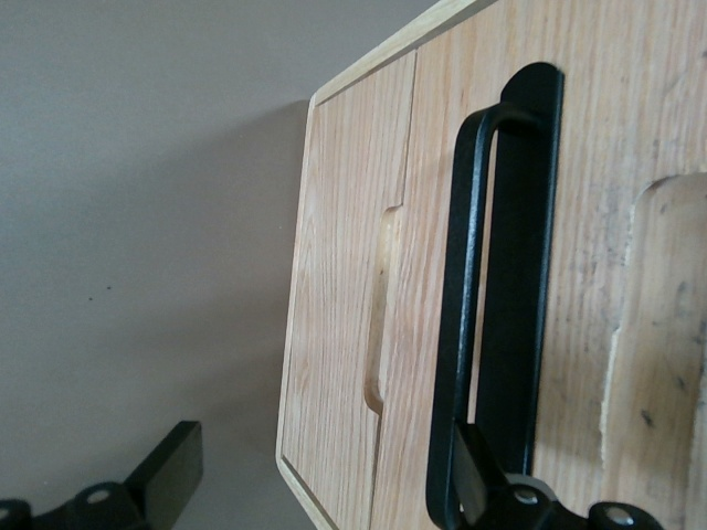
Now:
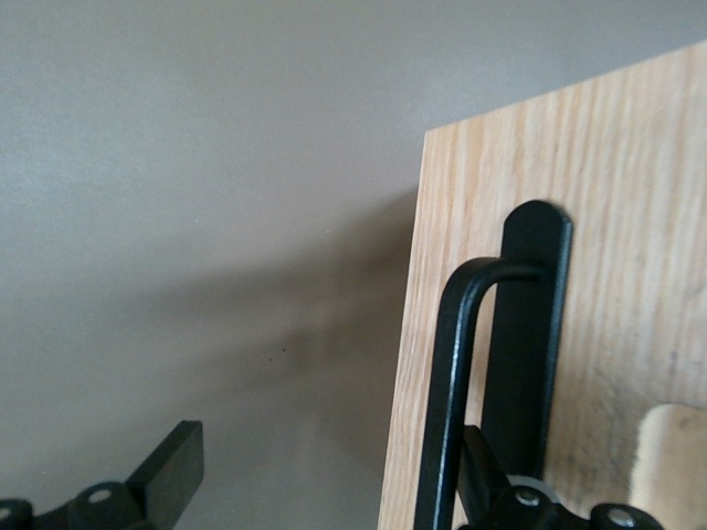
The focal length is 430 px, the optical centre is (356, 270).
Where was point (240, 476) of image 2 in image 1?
[52, 445]
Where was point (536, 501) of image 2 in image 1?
on the gripper
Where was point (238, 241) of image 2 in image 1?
[32, 156]
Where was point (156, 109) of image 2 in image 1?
out of view
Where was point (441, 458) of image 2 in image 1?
moved
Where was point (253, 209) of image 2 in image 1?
[52, 119]
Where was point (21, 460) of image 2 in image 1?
out of view
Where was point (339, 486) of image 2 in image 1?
hidden
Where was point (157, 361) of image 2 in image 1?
out of view
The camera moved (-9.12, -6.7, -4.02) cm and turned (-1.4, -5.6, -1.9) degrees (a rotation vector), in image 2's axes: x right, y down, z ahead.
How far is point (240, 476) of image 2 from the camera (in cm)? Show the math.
In image 1: (52, 445)
Lens distortion: small
With the camera's turn undone = (52, 445) rotated by (1.4, 5.6, 1.9) degrees = (109, 414)
Parallax in x = 109 − 240 = -131 px
Pixels from centre = 109 − 356 = -247 px
Depth = (focal length × move right − pixels from centre × move ahead) / parallax = (430 × (-9.12) − (-247) × (-4.02)) / (-131) = (-3921.6 − 992.94) / (-131) = -4914.54 / (-131) = 37.5 cm
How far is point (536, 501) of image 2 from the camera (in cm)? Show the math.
In image 1: it moves with the camera, so can't triangulate
Estimated depth ≈ 9.8 cm
